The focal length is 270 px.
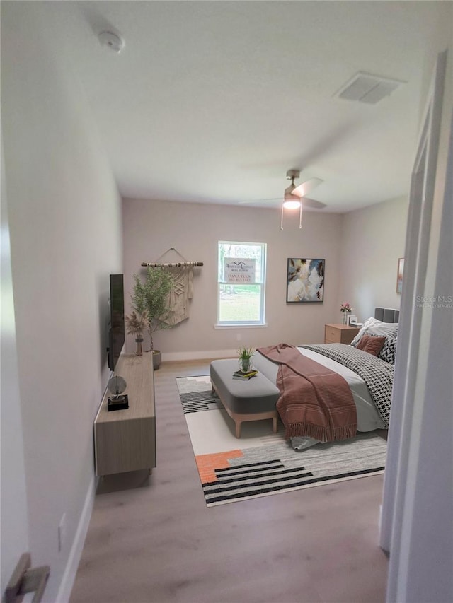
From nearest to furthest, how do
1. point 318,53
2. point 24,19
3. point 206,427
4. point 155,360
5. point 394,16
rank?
point 24,19 < point 394,16 < point 318,53 < point 206,427 < point 155,360

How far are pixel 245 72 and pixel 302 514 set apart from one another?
108 inches

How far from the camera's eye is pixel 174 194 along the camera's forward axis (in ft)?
13.5

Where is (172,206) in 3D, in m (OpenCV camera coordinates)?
(-0.91, -1.60, 4.59)

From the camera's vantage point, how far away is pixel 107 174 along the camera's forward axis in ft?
9.15

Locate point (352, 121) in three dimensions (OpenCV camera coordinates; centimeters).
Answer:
(98, -139, 211)

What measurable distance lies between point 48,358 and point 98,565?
47.1 inches

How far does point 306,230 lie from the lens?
5.24 metres

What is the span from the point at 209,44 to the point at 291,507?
109 inches

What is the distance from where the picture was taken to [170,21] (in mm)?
1278

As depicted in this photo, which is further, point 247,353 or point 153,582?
point 247,353

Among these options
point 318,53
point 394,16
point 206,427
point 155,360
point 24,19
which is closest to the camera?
point 24,19

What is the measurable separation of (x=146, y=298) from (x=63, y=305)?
2.84m

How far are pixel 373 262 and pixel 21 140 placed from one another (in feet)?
15.9

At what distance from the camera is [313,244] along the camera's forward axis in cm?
530

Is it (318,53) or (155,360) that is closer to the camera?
(318,53)

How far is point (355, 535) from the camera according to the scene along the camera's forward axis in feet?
5.32

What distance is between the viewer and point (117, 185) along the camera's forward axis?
3.66 meters

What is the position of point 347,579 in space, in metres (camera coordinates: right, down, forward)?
(0.61, 1.41, 1.39)

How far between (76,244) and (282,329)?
432cm

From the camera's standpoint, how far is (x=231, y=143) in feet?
8.07

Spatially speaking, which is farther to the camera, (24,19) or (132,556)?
(132,556)

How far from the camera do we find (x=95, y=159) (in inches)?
87.1
